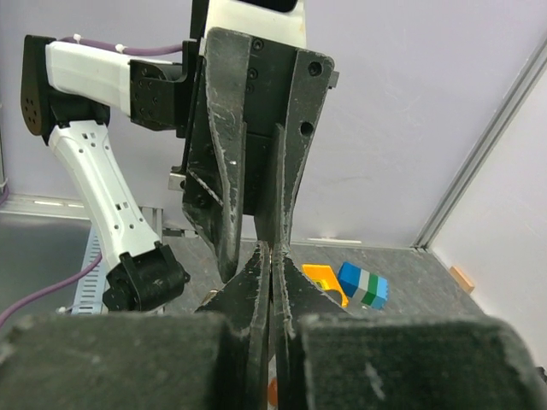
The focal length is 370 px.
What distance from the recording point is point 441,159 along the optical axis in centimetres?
89.4

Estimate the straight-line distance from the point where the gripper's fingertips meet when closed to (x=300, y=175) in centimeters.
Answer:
4.7

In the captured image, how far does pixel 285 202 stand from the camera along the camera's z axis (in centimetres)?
17.1

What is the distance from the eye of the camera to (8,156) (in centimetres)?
64.6

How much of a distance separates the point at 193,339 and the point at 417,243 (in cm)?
109.4

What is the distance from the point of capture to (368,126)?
2.610 feet

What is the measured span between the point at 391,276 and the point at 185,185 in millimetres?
725

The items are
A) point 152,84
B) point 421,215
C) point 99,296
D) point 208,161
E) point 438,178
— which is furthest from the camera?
point 421,215

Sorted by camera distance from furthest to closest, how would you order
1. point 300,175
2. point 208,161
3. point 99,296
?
point 99,296 > point 208,161 > point 300,175

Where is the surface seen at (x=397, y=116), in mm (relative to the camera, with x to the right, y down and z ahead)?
(267, -191, 796)

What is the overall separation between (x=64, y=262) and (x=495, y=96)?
93.1 centimetres

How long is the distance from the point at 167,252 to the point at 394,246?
72.6 cm

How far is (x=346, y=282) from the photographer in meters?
0.722

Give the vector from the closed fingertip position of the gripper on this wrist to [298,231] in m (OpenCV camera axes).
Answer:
(0.064, 0.050, 0.772)

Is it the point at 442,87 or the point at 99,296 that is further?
the point at 442,87

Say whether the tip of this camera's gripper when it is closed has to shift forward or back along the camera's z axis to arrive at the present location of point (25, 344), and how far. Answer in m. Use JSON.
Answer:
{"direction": "back", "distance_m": 0.118}

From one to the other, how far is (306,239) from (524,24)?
64.1cm

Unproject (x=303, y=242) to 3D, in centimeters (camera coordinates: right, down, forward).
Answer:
(7.2, 8.7, 87.2)

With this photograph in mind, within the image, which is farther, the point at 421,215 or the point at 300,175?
the point at 421,215

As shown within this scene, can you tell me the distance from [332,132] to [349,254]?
28.3 centimetres

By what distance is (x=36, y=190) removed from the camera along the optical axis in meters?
0.696

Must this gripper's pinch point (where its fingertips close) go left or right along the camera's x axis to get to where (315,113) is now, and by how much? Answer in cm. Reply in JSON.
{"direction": "right", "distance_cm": 2.3}

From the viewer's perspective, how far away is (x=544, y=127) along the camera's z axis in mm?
771

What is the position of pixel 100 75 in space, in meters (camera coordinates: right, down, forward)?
(-0.176, -0.132, 0.375)

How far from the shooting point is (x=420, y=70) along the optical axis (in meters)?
0.745

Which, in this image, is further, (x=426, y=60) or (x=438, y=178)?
(x=438, y=178)

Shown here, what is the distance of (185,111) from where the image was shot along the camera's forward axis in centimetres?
29.8
